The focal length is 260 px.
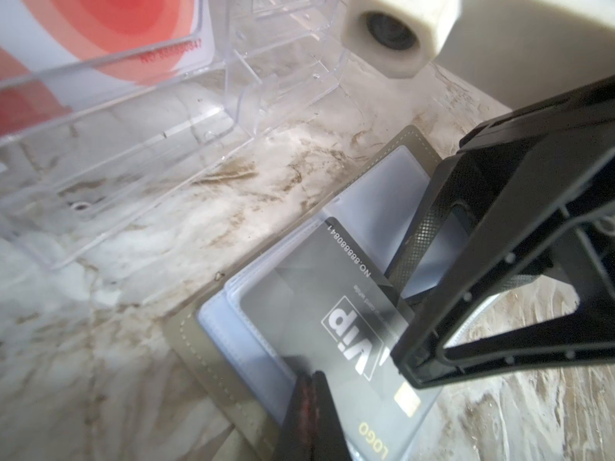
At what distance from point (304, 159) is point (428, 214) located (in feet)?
0.242

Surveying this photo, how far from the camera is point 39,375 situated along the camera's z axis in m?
0.073

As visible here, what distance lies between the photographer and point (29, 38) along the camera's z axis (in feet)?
0.215

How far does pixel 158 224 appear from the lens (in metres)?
0.103

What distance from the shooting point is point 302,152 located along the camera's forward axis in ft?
0.500

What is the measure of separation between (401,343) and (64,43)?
0.416ft

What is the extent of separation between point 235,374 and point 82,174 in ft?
0.293

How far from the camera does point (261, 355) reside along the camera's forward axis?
0.093 meters

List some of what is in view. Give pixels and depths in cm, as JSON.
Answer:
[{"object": "black VIP card", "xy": [329, 316], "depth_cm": 10.2}]

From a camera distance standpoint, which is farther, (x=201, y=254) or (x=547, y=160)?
(x=201, y=254)

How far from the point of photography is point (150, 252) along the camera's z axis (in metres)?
0.097

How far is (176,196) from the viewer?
11.0 centimetres

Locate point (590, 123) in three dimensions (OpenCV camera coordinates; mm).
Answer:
(81, -29, 74)

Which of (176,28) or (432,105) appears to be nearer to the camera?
(176,28)

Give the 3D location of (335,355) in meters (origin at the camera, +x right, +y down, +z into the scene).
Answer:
(0.011, 0.045, 0.099)

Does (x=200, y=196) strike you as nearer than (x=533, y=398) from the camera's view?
Yes

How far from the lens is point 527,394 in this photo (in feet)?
0.519
